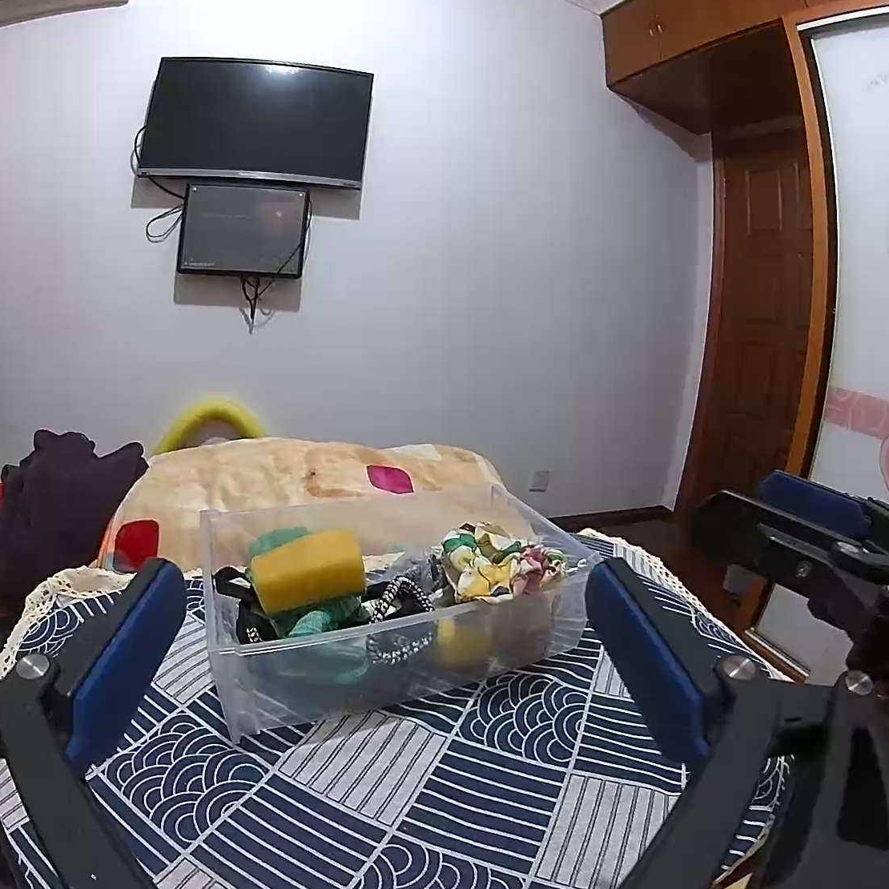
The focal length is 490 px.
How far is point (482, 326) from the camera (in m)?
1.767
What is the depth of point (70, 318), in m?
1.343
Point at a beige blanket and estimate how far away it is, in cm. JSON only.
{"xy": [259, 472], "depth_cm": 81.9}
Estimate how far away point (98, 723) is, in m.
0.063
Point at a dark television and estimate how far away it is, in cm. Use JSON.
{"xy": [219, 118], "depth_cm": 127.3}
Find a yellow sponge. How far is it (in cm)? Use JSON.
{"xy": [322, 565], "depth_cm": 26.9}
